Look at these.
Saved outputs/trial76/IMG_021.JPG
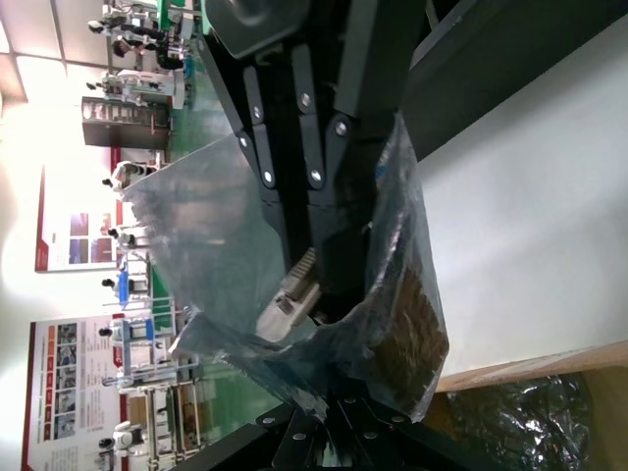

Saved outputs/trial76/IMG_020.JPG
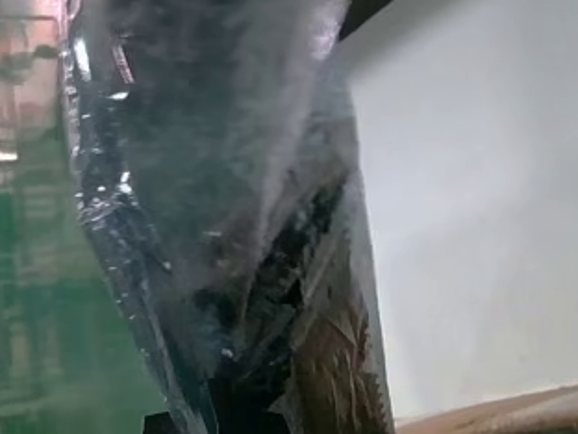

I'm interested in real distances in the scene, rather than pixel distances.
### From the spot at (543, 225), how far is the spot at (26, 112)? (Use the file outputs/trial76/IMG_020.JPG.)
4.10 m.

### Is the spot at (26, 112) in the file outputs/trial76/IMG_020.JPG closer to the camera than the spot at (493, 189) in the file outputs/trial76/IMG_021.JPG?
No.

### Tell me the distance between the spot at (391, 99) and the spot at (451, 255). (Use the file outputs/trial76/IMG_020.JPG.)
0.12 m.

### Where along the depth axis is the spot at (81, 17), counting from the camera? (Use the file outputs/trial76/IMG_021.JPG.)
5.64 m.

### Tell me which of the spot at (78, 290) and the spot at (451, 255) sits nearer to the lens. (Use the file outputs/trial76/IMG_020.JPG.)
The spot at (451, 255).

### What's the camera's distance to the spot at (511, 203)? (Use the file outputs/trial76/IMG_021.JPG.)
0.42 m.

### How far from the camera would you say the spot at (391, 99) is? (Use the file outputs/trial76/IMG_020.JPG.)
0.55 m.

